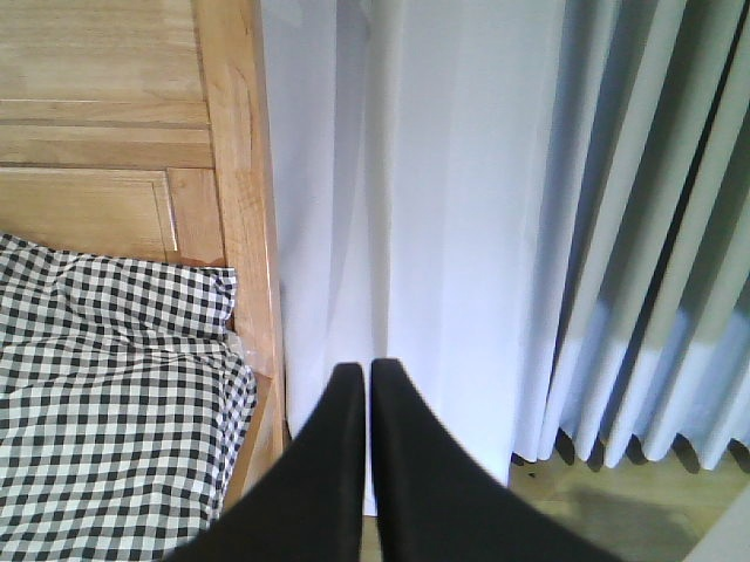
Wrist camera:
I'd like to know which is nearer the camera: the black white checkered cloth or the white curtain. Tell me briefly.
That's the black white checkered cloth.

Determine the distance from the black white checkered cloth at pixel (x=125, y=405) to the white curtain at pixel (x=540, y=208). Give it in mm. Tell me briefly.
I get 614 mm.

